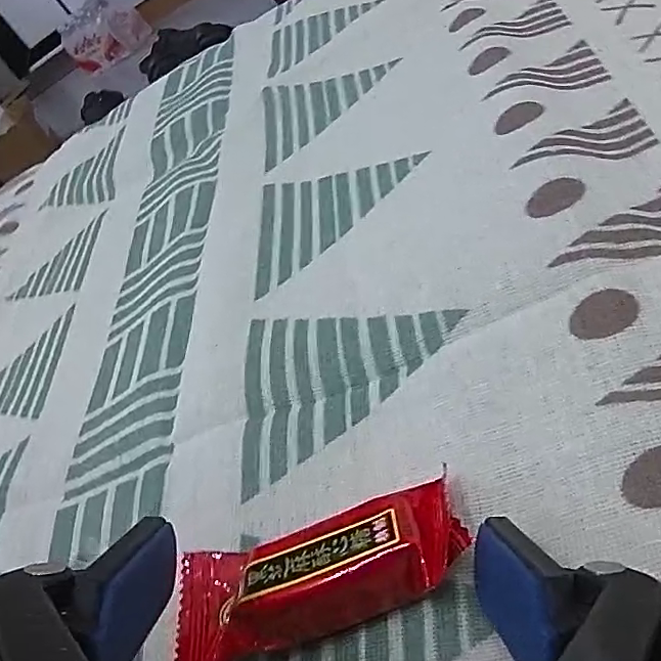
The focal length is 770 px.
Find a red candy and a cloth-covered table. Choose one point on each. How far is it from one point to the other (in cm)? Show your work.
Red candy: at (334, 577), depth: about 14.8 cm
Cloth-covered table: at (405, 188), depth: about 24.6 cm
Difference in the image plane: about 10.1 cm
Depth difference = 24.6 - 14.8 = 9.8 cm
Distance = sqrt(difference in the image plane^2 + depth difference^2) = sqrt(10.1^2 + 9.8^2) = 14.1 cm
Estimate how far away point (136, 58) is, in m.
2.141
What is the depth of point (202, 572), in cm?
16.7
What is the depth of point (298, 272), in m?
0.249
